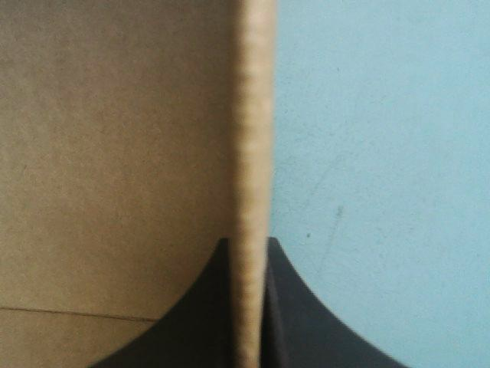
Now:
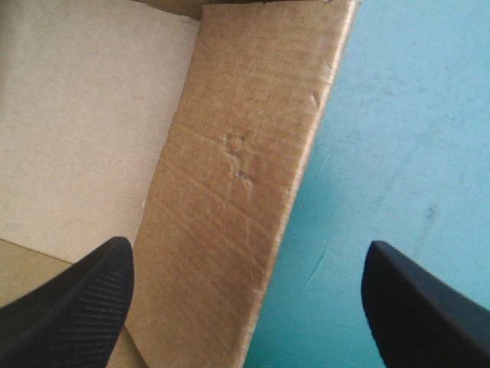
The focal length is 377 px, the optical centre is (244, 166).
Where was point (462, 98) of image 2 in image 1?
[355, 141]
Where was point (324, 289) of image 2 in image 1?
hidden
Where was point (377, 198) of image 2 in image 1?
[305, 200]
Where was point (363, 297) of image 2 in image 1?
on the gripper
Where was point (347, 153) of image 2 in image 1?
[287, 171]
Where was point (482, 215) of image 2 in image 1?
[370, 213]
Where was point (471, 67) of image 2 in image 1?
[359, 123]
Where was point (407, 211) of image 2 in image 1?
[324, 209]
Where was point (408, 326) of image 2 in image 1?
on the gripper
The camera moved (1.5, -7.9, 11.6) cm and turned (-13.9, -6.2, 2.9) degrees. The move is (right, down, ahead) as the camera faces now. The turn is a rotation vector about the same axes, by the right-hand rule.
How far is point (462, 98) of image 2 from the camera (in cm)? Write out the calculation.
Match in image 1: (355, 141)
Lens distortion: small
Without the rotation = (355, 141) rotated by (13.9, 6.2, -2.9) degrees = (404, 35)
Parallax in y = 35 - 98 = -63 px
Pixels from centre = 35 - 166 = -131 px
Depth = (focal length × move down - pixels from centre × move ahead) / parallax = (377 × (-7.9) - (-131) × 11.6) / (-63) = (-2978.3 - (-1519.6)) / (-63) = -1458.7 / (-63) = 23.2 cm
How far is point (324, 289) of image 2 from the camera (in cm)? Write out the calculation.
Match in image 1: hidden, so can't triangulate
Estimated depth ≈ 24.3 cm
